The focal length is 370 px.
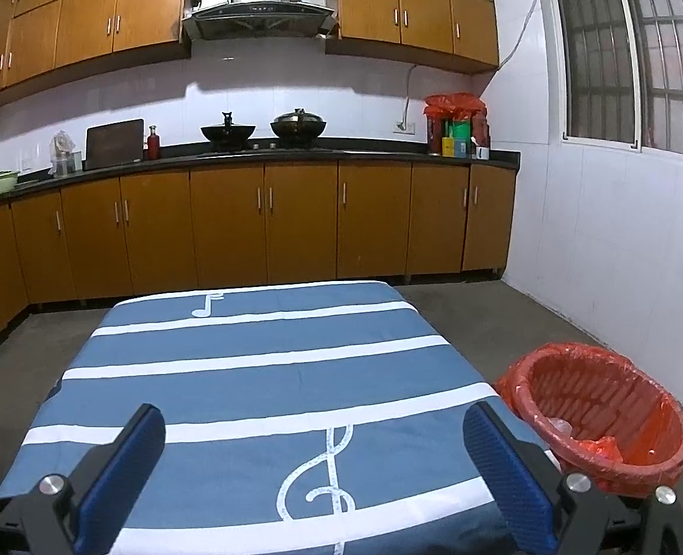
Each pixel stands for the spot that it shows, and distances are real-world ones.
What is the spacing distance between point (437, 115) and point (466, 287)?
46.76 inches

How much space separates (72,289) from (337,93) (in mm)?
2044

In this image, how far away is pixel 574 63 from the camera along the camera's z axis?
1.590 m

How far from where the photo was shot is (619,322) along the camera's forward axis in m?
1.372

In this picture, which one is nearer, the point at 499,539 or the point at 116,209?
the point at 499,539

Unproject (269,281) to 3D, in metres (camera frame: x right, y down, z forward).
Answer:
(-0.386, 0.022, 1.934)

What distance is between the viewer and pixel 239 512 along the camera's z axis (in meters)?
0.233

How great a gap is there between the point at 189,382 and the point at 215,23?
2.101 metres

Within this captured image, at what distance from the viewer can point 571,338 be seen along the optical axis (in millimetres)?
1551

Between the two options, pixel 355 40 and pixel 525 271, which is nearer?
pixel 355 40

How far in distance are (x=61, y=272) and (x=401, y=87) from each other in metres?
2.471

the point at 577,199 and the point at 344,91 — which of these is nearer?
the point at 577,199

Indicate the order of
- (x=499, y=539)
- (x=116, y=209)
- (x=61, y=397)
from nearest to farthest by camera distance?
(x=499, y=539) → (x=61, y=397) → (x=116, y=209)

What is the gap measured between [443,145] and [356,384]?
2266 millimetres

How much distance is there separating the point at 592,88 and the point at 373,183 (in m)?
1.507

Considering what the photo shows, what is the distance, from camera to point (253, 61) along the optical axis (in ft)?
6.613

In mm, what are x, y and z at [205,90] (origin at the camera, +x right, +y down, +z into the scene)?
(-844, -1223, 1997)

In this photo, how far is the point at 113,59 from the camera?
156.3 cm

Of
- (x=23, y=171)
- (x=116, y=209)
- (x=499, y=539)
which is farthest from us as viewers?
(x=23, y=171)

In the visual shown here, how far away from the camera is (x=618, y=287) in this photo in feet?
4.543

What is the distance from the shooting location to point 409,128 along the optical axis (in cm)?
240.5

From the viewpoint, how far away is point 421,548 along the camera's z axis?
217 millimetres

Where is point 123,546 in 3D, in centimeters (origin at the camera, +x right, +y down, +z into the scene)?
(-16.1, 19.9, 17.8)
